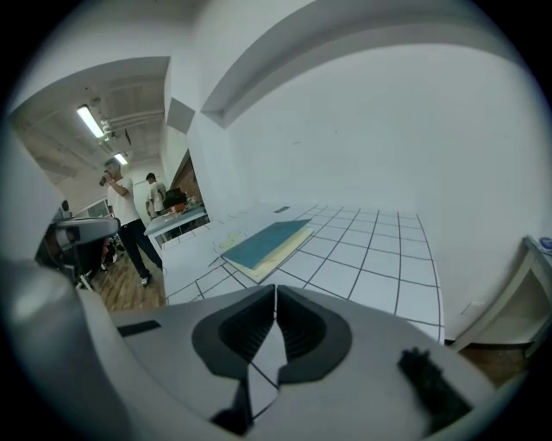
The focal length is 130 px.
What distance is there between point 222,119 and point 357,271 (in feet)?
3.810

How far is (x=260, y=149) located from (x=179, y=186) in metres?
3.231

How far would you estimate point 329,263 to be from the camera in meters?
0.236

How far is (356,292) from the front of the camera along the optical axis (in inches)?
6.46

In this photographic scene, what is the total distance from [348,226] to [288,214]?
24.3 centimetres

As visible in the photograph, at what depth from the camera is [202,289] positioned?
0.219 m

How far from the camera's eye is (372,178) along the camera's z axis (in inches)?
15.10

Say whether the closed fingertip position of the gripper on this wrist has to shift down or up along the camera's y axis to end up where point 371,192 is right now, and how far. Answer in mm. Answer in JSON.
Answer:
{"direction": "up", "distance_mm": 155}

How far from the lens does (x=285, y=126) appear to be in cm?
51.4

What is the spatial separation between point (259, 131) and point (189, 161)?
5.472 feet

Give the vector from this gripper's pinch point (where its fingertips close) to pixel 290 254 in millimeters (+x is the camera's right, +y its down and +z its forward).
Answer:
(34, 22, 177)

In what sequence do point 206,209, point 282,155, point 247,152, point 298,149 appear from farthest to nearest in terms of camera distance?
point 206,209 → point 247,152 → point 282,155 → point 298,149

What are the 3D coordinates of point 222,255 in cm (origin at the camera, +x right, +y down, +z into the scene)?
(-14.2, 8.8, 31.0)

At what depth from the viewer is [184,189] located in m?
2.499

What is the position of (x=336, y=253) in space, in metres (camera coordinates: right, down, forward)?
(0.123, 0.069, 0.256)

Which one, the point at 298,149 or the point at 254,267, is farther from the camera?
the point at 298,149

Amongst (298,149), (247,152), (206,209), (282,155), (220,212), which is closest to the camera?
(298,149)

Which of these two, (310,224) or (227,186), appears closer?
(310,224)

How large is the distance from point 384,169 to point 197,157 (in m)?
1.151

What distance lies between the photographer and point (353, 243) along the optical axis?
27.4 centimetres

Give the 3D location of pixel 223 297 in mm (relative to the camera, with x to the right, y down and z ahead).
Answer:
(-38, 54, 80)

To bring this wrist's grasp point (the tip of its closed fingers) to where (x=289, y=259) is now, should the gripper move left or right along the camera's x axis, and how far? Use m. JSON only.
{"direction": "right", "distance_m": 0.031}

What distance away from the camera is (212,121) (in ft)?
2.437

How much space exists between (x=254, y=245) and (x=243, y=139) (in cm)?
72.5

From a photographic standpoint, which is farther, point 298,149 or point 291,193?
point 291,193

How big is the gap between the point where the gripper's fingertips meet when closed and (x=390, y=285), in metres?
0.194

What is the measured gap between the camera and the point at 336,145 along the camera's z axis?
1.374 feet
